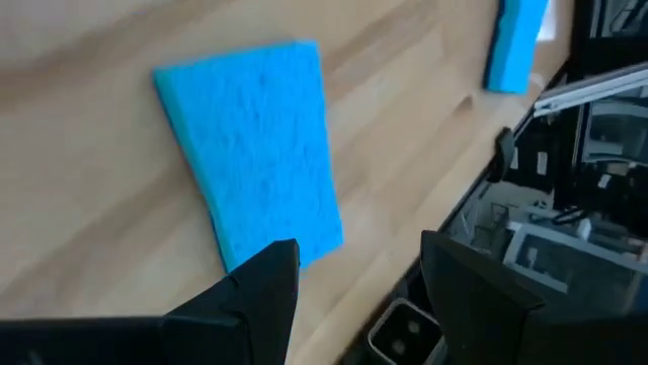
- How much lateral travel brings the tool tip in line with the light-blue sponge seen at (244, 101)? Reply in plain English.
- The sideways correction needed to align the end effector with the light-blue sponge seen at (244, 101) is 4.0 cm left.
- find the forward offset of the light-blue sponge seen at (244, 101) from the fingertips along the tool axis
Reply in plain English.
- The forward distance from the fingertips along the tool axis to the light-blue sponge seen at (244, 101) is 2.4 cm.
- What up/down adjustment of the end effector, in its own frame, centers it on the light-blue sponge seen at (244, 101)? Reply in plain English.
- For the arm to point straight at the light-blue sponge seen at (244, 101), its up/down shift in the end effector's frame is 4.3 cm up.
